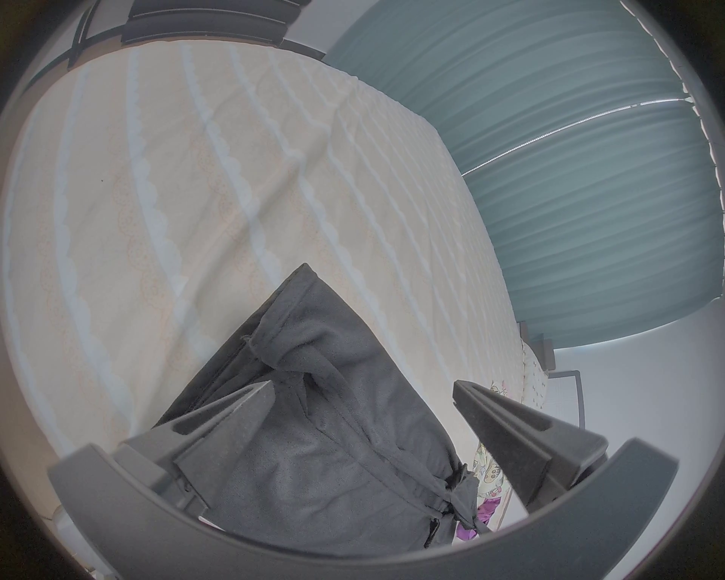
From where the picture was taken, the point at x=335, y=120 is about 25.9 centimetres away.
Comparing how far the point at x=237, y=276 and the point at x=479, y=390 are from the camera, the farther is the point at x=237, y=276.
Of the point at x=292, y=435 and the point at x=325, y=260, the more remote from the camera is the point at x=325, y=260.
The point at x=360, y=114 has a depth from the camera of 32.9 centimetres.
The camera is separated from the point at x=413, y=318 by 27.5 centimetres.
